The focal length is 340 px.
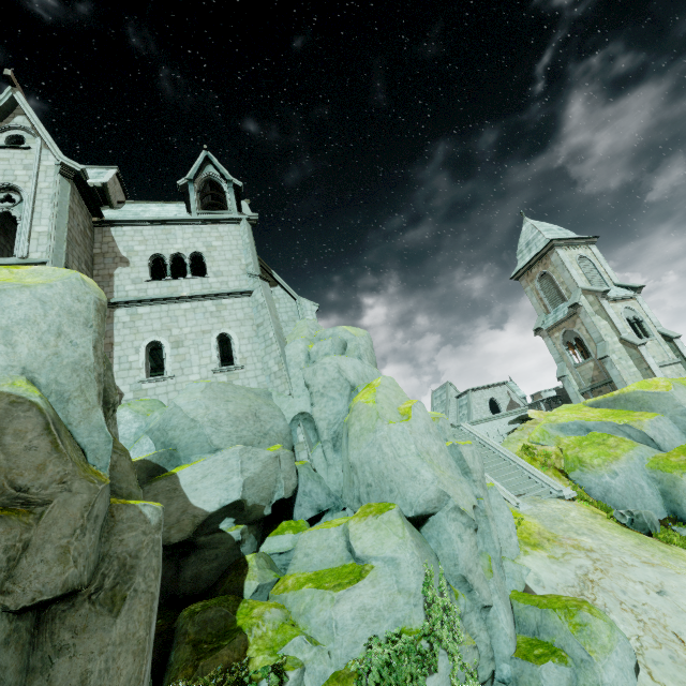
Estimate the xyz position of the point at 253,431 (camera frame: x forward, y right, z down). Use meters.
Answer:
(12.88, -3.36, 3.32)

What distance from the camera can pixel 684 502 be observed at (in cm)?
1520

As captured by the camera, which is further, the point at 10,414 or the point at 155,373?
the point at 155,373

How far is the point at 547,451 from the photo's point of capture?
19328 millimetres

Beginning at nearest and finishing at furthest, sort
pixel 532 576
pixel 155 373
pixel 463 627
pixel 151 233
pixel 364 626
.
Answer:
1. pixel 364 626
2. pixel 463 627
3. pixel 532 576
4. pixel 151 233
5. pixel 155 373

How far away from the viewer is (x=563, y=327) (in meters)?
30.2

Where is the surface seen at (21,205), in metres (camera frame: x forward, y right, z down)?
(14.57, -13.64, -5.85)

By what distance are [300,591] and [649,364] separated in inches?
1134

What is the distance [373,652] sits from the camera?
7.11 metres

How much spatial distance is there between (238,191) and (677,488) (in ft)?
92.6

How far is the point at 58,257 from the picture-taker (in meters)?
13.6

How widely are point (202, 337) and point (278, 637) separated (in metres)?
12.7

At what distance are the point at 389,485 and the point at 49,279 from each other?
9.44 metres

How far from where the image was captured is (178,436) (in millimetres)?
11758

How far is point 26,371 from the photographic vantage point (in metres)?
4.56

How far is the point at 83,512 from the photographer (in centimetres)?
405

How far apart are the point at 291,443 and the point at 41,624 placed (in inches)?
432

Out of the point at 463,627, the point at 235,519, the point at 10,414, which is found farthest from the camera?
the point at 235,519

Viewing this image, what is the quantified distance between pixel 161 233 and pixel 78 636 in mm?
19128

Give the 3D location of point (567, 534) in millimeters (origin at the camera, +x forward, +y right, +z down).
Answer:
(13055, 8547, 7282)

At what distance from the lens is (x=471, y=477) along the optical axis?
1164 centimetres

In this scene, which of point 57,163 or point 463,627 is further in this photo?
point 57,163

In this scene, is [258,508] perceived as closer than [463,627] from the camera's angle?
No
